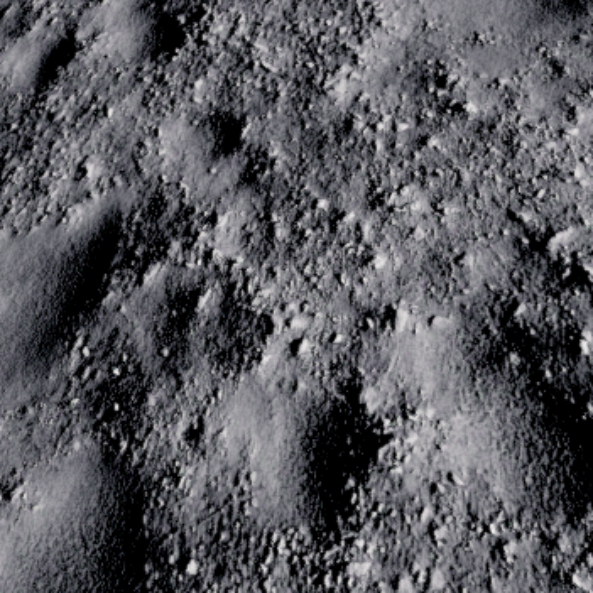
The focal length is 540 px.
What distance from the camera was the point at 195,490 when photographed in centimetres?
267

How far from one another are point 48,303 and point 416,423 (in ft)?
7.70

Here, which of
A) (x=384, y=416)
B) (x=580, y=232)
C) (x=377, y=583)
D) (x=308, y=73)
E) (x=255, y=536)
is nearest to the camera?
(x=377, y=583)

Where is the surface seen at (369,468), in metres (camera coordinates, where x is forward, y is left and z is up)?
(2.60, -0.32, -0.81)

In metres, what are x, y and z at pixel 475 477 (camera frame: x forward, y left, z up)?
(2.52, -0.78, -0.80)

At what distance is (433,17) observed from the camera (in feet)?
12.9

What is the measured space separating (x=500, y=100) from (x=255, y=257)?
1.82 metres

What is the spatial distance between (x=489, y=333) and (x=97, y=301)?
2.26 m

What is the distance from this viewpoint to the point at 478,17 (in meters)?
3.85

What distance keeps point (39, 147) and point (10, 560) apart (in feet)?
9.64

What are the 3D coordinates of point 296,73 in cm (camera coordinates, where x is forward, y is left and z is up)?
(391, 2, 162)

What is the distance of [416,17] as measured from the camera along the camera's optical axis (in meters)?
3.96

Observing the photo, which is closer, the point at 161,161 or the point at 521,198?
the point at 521,198

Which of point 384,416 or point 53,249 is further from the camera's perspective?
point 53,249

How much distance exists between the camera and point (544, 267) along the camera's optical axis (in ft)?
9.63

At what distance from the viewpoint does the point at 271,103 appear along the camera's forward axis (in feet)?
12.5

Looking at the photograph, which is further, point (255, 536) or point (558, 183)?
point (558, 183)

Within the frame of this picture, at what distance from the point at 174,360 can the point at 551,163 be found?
2.41 metres

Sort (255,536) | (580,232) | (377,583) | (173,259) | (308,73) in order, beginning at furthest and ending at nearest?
(308,73) > (173,259) > (580,232) > (255,536) > (377,583)

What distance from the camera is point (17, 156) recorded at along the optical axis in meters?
4.05

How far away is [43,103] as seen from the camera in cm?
428

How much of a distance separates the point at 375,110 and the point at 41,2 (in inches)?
145

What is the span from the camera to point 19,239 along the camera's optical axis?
365 cm
